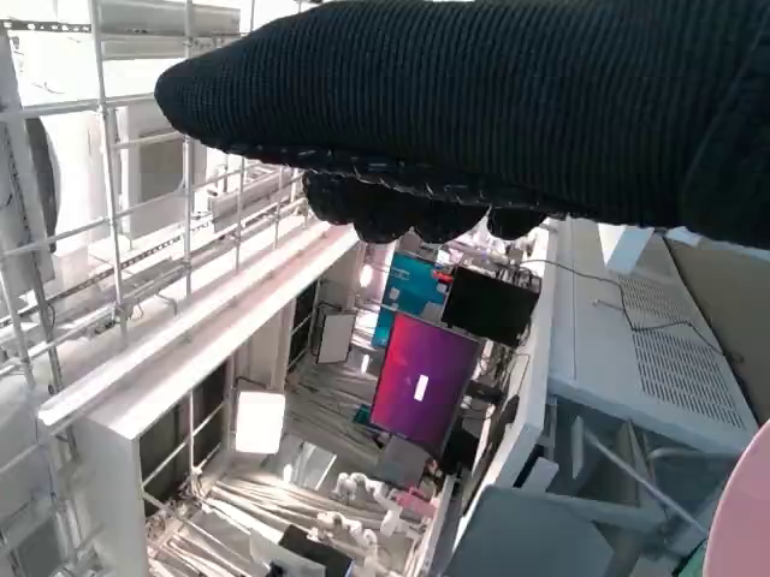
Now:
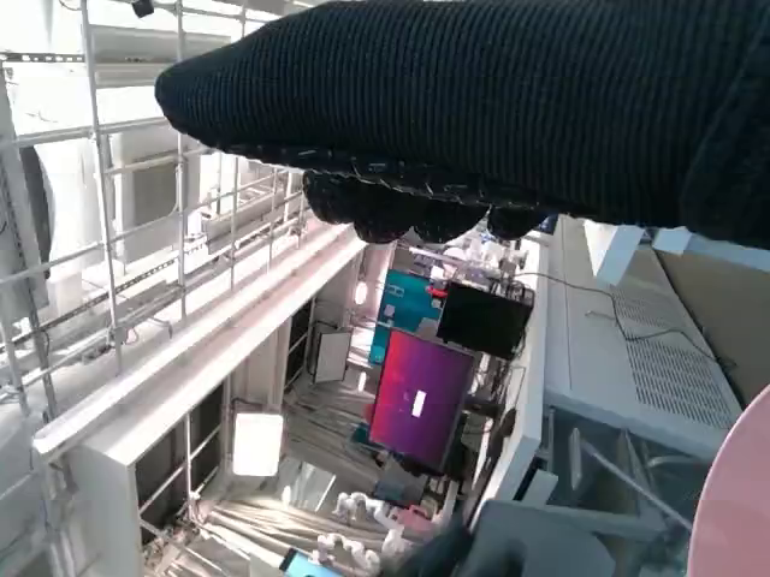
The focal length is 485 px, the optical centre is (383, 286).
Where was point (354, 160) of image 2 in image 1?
on the gripper
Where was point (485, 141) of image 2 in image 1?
on the gripper
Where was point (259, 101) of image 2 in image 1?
on the gripper
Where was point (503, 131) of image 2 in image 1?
on the gripper
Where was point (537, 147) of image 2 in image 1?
on the gripper
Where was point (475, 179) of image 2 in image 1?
on the gripper
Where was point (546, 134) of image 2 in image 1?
on the gripper
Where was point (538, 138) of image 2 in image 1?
on the gripper
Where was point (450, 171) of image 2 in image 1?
on the gripper
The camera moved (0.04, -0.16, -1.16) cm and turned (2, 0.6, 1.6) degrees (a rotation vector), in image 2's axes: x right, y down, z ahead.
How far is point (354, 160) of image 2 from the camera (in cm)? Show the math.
In image 1: it moves with the camera, so can't triangulate
Depth by eye ≈ 7.0 cm
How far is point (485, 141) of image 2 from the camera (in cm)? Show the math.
In image 1: it moves with the camera, so can't triangulate
Depth by eye ≈ 6.1 cm
